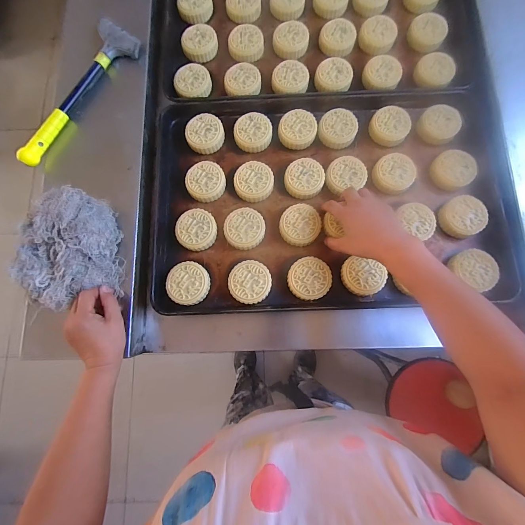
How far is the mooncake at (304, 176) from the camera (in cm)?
51.5
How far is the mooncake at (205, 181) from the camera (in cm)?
52.1
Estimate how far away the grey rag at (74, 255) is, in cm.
44.4
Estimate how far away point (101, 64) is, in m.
0.511
